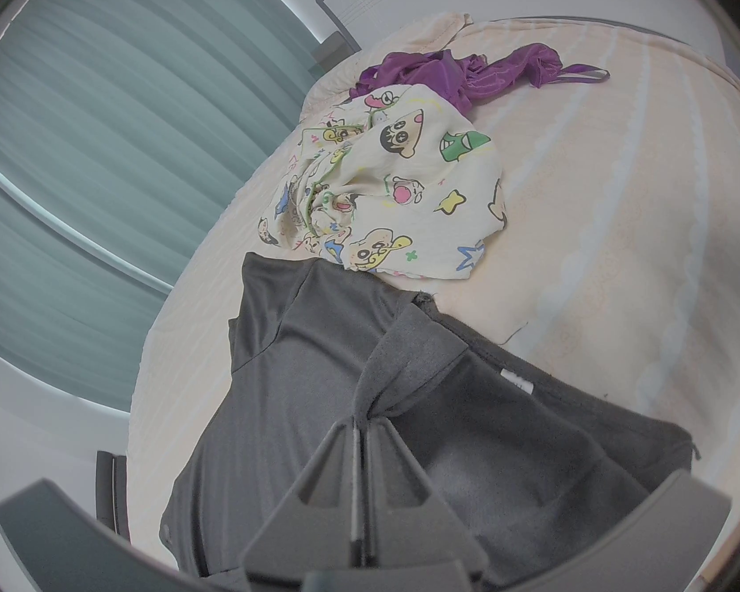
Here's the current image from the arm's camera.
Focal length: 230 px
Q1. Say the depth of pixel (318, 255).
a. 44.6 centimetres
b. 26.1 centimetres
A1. b.

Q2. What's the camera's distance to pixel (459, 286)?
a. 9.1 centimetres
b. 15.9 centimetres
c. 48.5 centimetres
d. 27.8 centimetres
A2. b.

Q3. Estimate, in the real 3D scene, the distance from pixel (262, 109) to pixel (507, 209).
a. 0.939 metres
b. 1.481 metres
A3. b.

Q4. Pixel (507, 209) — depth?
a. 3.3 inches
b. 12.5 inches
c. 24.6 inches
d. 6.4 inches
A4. d.

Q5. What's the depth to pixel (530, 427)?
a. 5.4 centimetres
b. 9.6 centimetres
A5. b.

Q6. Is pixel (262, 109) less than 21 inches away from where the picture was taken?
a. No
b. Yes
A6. a.

